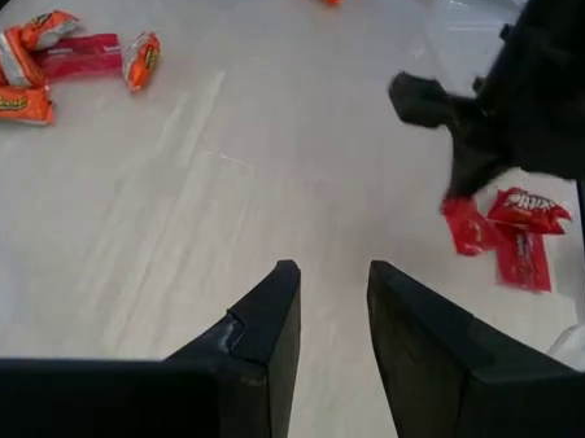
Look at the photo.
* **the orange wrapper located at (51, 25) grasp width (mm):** 34
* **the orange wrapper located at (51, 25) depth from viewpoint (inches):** 17.7
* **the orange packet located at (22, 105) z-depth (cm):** 40.6
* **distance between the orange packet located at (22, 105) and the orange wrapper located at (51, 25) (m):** 0.107
